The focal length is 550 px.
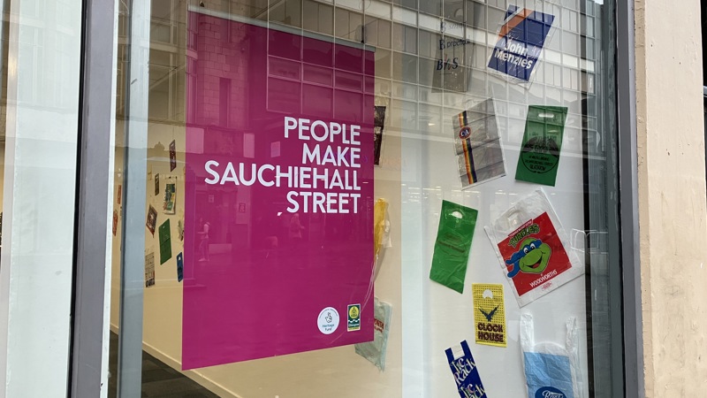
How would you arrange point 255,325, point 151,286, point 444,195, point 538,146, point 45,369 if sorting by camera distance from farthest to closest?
point 444,195
point 538,146
point 255,325
point 151,286
point 45,369

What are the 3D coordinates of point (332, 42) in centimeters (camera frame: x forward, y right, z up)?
(226, -9, 64)

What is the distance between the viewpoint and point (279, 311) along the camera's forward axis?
1.99m

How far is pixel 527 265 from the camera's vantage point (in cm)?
234

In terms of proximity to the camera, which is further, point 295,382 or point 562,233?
point 295,382

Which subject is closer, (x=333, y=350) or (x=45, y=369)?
(x=45, y=369)

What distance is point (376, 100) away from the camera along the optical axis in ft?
8.18

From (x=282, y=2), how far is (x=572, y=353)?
5.77 feet

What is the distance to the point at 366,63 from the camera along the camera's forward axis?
244 centimetres

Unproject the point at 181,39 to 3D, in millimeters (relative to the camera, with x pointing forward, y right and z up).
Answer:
(1702, -532, 494)

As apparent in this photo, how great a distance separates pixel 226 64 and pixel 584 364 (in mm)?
1706

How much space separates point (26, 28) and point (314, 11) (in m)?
1.39

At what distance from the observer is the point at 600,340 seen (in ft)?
6.55

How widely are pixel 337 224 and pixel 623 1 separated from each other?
1.32 meters

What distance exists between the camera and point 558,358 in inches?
86.6

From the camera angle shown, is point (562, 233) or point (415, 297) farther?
point (415, 297)

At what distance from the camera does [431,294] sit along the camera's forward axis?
2.80m

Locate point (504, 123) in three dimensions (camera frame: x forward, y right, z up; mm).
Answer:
(2467, 676, 339)

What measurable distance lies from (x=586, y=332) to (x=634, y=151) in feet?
2.28

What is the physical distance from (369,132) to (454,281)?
860 mm

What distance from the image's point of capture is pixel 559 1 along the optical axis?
2201 mm

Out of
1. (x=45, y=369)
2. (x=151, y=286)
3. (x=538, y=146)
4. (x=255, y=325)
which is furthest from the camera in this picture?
(x=538, y=146)

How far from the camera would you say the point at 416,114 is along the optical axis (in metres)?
2.82
